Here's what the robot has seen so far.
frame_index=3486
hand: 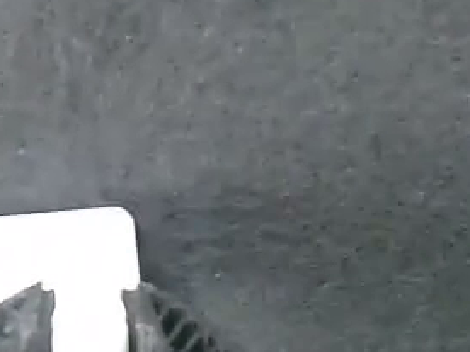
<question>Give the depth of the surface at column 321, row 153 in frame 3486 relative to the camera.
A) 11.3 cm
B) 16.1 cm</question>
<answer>B) 16.1 cm</answer>
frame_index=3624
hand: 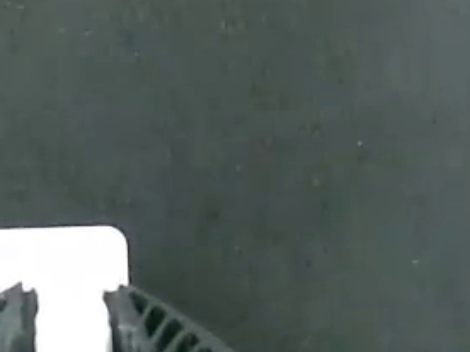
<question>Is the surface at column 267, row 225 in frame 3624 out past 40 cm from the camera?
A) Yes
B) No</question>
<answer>B) No</answer>
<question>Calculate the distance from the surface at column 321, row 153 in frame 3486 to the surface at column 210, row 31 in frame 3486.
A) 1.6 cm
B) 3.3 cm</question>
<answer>B) 3.3 cm</answer>
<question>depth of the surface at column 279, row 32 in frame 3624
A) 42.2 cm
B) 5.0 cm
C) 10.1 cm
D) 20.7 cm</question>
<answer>D) 20.7 cm</answer>
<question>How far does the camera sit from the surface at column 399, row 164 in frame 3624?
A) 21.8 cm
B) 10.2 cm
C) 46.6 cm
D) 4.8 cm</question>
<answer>A) 21.8 cm</answer>
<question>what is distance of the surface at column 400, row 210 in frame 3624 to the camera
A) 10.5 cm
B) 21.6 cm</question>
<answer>B) 21.6 cm</answer>
